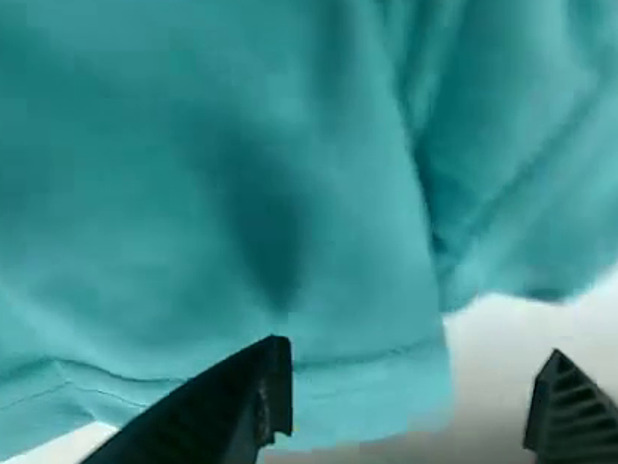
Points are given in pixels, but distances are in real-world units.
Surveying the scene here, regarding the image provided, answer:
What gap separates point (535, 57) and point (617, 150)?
2.7cm

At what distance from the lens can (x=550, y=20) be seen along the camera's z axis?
129 mm

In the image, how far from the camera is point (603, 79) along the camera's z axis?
132mm

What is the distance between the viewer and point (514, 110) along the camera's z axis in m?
0.135

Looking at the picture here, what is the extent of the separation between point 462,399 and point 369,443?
2.8cm

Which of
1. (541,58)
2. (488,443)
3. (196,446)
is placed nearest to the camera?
(196,446)

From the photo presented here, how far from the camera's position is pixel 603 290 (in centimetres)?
15.8

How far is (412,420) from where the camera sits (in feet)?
0.573

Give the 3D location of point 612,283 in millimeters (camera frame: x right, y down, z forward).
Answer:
(72, 12, 157)

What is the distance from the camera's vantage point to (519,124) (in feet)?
0.445

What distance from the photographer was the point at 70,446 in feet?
0.608

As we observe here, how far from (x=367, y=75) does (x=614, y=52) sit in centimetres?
4.8

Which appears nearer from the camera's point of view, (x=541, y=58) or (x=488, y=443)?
(x=541, y=58)

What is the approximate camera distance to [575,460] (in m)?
0.092

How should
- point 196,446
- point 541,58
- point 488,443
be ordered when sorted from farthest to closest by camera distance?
point 488,443
point 541,58
point 196,446

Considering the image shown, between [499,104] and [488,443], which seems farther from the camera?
[488,443]

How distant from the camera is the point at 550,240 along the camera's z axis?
0.145 meters

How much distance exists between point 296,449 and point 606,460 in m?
0.102

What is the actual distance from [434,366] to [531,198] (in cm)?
4.8

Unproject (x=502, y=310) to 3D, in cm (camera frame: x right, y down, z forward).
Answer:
(4.7, 1.9, 16.1)

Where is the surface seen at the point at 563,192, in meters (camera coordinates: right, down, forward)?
(0.053, -0.008, 0.140)

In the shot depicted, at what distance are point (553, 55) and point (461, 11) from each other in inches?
0.78
